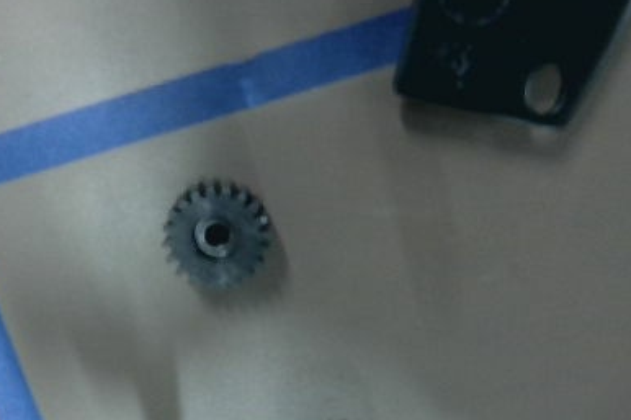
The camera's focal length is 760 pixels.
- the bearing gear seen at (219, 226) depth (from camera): 15.4 centimetres
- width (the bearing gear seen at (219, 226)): 2.1 centimetres
